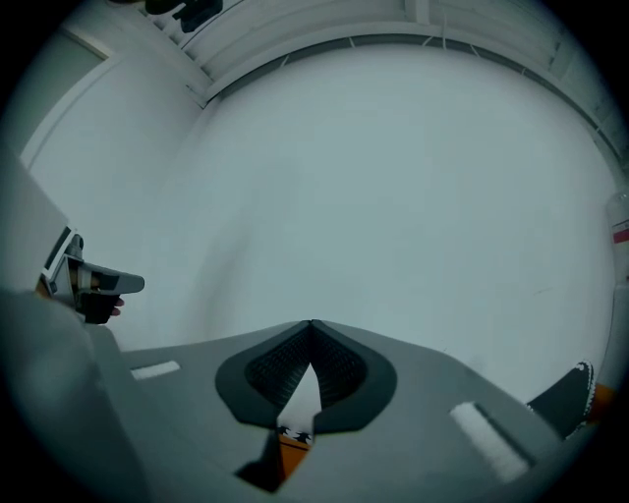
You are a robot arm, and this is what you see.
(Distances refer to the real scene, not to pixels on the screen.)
How far would I have to move to get from pixel x=219, y=176 to pixel x=422, y=211 in a straight line?
Answer:
around 75.1 cm
Estimate the camera's range to pixel x=185, y=276.
Answer:
around 51.0 cm
Find the distance between pixel x=228, y=187 and the camera.
Answer:
around 50.9 cm
